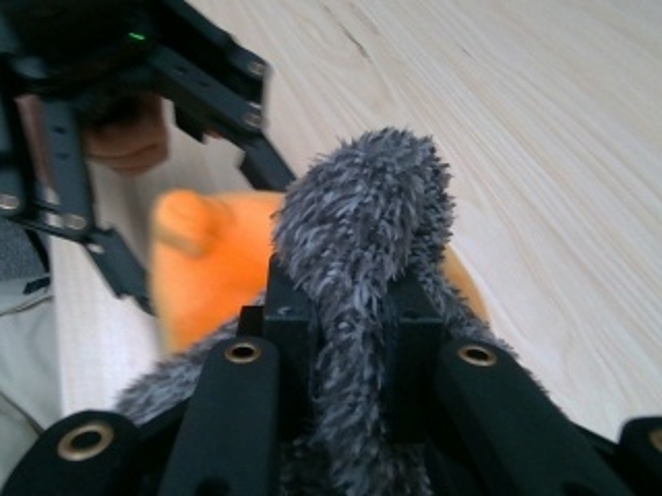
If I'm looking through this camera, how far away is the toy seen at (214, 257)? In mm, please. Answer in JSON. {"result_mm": 133}
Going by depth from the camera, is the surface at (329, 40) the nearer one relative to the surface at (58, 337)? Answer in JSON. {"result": false}
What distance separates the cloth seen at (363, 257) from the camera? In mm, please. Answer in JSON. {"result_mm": 84}
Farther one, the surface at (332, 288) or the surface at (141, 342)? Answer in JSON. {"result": "surface at (141, 342)"}
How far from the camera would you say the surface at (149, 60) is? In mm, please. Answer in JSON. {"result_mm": 163}
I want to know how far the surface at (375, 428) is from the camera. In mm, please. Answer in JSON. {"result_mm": 76}
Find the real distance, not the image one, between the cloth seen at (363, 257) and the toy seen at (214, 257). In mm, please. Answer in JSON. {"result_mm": 64}
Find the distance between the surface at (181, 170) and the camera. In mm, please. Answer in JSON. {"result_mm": 298}
